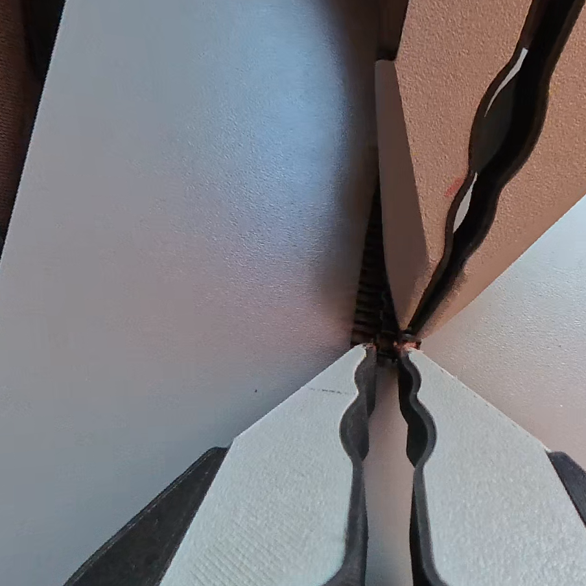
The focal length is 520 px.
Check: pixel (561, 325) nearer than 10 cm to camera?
nope

